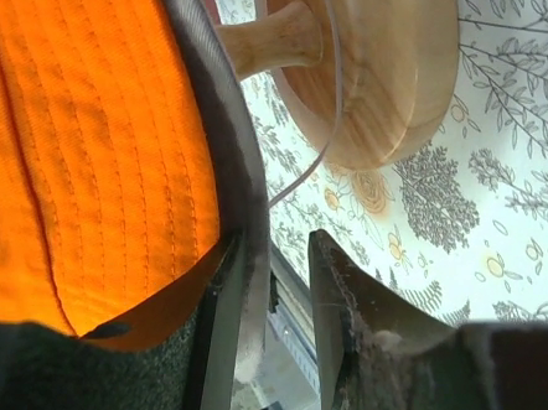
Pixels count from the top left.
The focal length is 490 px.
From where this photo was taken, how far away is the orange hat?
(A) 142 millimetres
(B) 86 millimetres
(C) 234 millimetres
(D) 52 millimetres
(A) 142 millimetres
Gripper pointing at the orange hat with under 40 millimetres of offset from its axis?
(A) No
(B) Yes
(A) No
